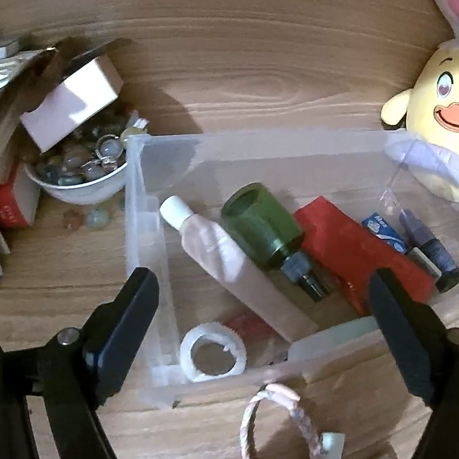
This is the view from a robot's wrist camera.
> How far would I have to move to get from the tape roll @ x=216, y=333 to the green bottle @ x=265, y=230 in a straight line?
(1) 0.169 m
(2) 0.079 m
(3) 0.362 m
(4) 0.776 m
(2)
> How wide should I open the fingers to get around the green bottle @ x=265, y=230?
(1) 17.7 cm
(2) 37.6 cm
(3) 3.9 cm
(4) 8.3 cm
(3)
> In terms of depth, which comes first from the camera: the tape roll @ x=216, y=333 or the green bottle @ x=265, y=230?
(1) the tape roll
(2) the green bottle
(1)
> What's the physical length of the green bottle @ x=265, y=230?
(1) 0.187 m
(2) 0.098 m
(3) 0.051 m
(2)
